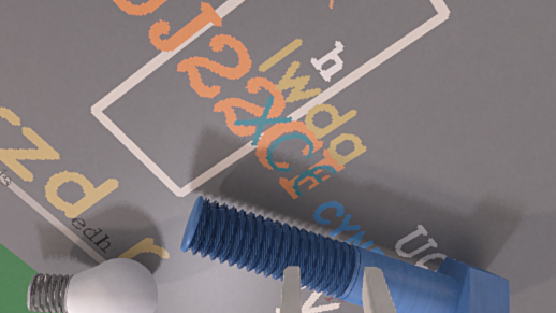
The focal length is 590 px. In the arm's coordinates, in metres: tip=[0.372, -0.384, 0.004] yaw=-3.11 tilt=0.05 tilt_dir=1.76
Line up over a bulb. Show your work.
Bulb: at (99, 296)
Going straight down, the gripper lands at: (309, 90)
Error right in the image ≈ -0.071 m
Error up in the image ≈ -0.066 m
Image right, in the arm's axes = (cos(yaw), sin(yaw)) = (cos(-3.11), sin(-3.11)) = (-1.000, -0.032)
Image up, in the arm's axes = (-sin(yaw), cos(yaw)) = (0.032, -1.000)
Move = error right · image right + error up · image up = -0.071 · (-1.000, -0.032) + (-0.066) · (0.032, -1.000) = (0.069, 0.068) m
Target = tip + move = (0.372, -0.384) + (0.069, 0.068) = (0.441, -0.316) m
Length of the move = √(0.069² + 0.068²) = 0.097 m
Already lined up (within 0.02 m)? 0.097 ≥ 0.02, so no
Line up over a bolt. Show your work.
Bolt: at (336, 268)
Going straight down, the gripper lands at: (309, 90)
Error right in the image ≈ 0.009 m
Error up in the image ≈ -0.054 m
Image right, in the arm's axes = (cos(yaw), sin(yaw)) = (cos(-3.11), sin(-3.11)) = (-1.000, -0.032)
Image up, in the arm's axes = (-sin(yaw), cos(yaw)) = (0.032, -1.000)
Move = error right · image right + error up · image up = 0.009 · (-1.000, -0.032) + (-0.054) · (0.032, -1.000) = (-0.011, 0.054) m
Target = tip + move = (0.372, -0.384) + (-0.011, 0.054) = (0.361, -0.330) m
Length of the move = √((-0.011)² + 0.054²) = 0.055 m
Already lined up (within 0.02 m)? 0.055 ≥ 0.02, so no
